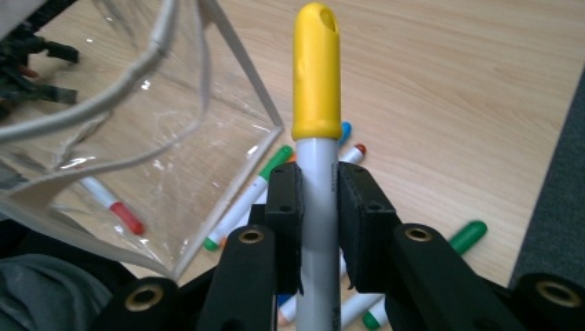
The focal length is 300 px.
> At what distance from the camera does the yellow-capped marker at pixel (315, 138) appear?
The distance between the lens and the yellow-capped marker at pixel (315, 138) is 0.112 m.
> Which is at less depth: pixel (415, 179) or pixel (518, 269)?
Between pixel (518, 269) and pixel (415, 179), the nearer to the camera turns out to be pixel (415, 179).
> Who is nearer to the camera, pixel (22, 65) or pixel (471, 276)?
Out of pixel (22, 65) and pixel (471, 276), closest to the camera is pixel (471, 276).
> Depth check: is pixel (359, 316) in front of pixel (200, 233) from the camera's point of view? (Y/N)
Y
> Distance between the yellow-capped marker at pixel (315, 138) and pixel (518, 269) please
A string stretched from the yellow-capped marker at pixel (315, 138) to pixel (518, 269) would measure 0.985 m.
